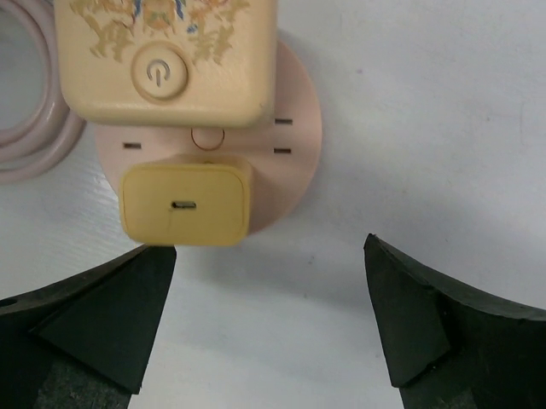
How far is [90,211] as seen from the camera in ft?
0.592

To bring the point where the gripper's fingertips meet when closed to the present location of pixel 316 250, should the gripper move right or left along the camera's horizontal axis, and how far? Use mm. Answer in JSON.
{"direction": "right", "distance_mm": 26}

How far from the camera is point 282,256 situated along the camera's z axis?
0.188m

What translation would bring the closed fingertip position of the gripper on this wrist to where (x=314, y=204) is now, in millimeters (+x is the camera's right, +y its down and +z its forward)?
(24, -18, 33)

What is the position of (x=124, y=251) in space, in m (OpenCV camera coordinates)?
(-0.086, 0.027, 0.185)

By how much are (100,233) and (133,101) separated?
121 millimetres

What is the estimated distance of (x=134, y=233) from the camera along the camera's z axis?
110 mm

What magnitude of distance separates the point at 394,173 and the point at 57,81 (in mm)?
177

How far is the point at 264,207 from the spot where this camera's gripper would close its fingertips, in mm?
16

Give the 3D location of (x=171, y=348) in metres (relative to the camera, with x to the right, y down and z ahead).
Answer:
(-0.064, 0.087, 0.198)

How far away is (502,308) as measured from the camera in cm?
7.2

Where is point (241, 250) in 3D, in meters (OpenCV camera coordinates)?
(-0.021, 0.027, 0.187)

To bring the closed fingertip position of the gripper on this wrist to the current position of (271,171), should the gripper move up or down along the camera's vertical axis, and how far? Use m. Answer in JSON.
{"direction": "up", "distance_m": 0.032}

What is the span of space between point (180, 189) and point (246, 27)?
2.05 inches

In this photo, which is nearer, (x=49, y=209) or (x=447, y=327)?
(x=447, y=327)

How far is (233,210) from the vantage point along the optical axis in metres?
0.109

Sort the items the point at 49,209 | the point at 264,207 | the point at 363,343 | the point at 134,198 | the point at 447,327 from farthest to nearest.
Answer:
the point at 363,343 → the point at 49,209 → the point at 264,207 → the point at 134,198 → the point at 447,327

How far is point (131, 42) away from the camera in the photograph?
8.4cm

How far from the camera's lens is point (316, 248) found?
18.7 centimetres

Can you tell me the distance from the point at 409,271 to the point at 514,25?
150mm

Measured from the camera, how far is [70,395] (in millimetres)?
80

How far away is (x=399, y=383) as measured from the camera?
0.105m

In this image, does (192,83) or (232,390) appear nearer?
(192,83)

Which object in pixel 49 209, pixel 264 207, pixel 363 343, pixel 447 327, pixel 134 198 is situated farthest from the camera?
pixel 363 343

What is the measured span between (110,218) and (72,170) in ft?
0.103

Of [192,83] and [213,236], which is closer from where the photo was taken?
[192,83]

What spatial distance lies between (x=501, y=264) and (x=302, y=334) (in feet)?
0.403
